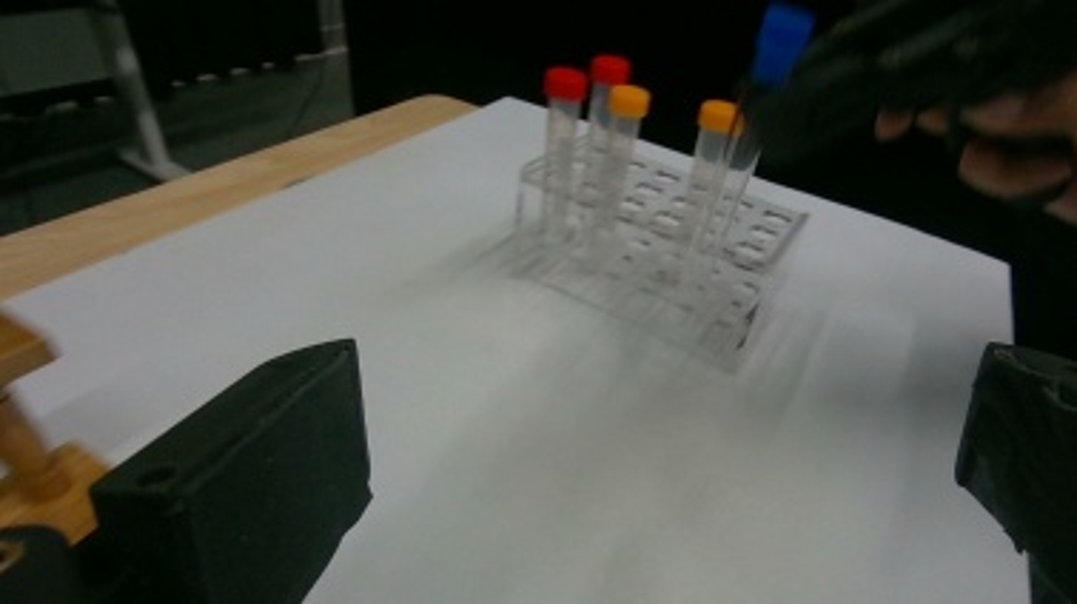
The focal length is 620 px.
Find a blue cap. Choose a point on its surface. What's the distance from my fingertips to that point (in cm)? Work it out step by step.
Where the fingertips would meet: pixel (661, 378), depth ≈ 11.2 cm
Blue cap: pixel (787, 29), depth ≈ 20.4 cm
Forward = object depth − fingertip depth = 20.4 − 11.2 = 9.2 cm
Right of the fingertips ≈ 5.1 cm
Down from the fingertips ≈ -11.0 cm
Straight-line distance = √(forward² + right² + down²) = √(9.2² + 5.1² + (-11.0)²) = 15.2 cm
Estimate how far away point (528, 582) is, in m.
0.238
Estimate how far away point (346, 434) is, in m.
0.081
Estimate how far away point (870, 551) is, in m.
0.273
